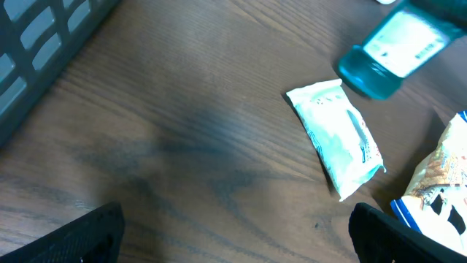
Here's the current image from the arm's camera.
With 30 cm more along my pointing direction, would I still be short of the white wipes pack at <338, 131>?
Answer: No
Quick sanity check: is the teal mouthwash bottle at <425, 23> closer than 15 cm to the end effector tips?
Answer: No
Compared with the jaws, is the white wipes pack at <338, 131> on the left or the right?
Answer: right
